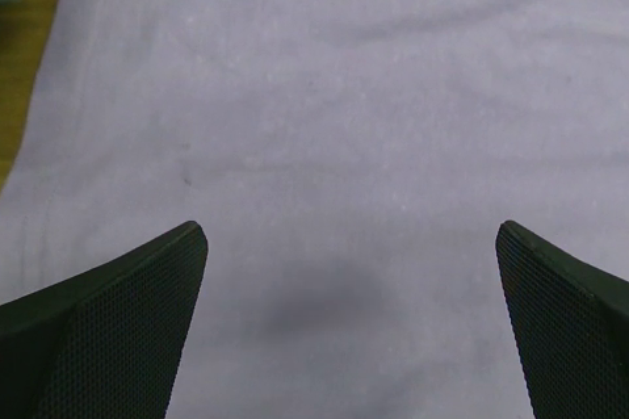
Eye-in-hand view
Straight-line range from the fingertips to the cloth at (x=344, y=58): 11 cm.
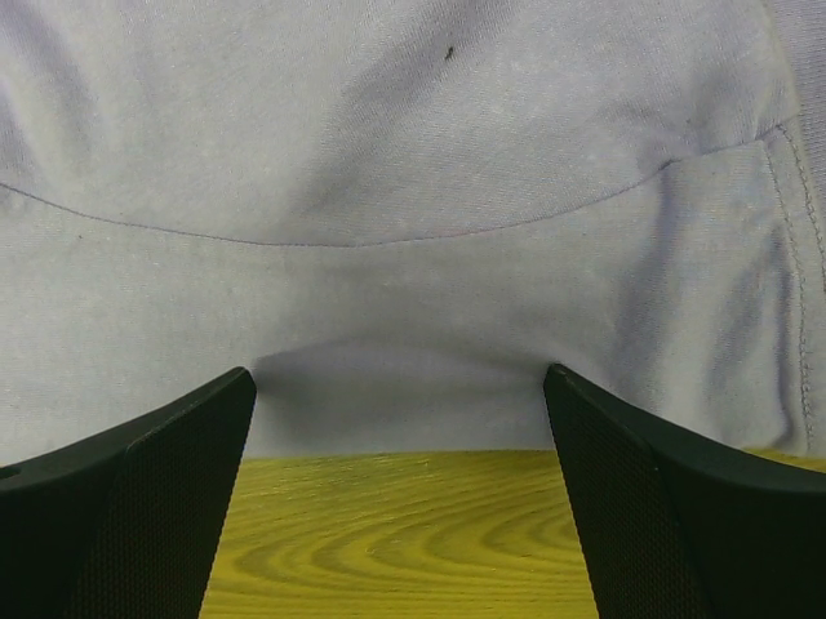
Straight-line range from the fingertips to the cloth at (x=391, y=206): 5 cm.
